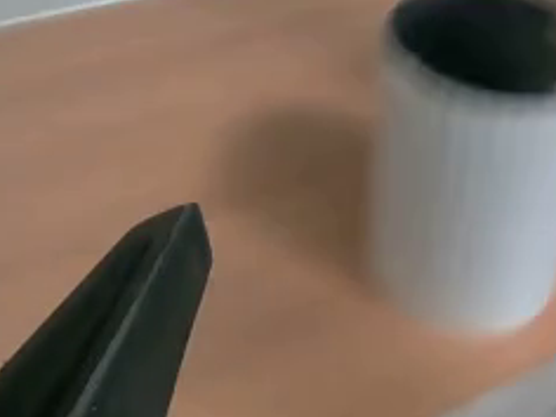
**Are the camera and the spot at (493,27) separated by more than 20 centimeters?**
yes

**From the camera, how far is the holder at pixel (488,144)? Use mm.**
425 millimeters from the camera.

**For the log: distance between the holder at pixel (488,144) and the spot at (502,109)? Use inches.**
Roughly 1.2 inches in a straight line.

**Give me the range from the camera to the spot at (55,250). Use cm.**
Roughly 62.4 centimeters from the viewpoint.

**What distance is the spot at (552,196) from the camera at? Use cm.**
Approximately 45.5 centimeters.

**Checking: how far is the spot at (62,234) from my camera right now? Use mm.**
Roughly 639 millimeters from the viewpoint.

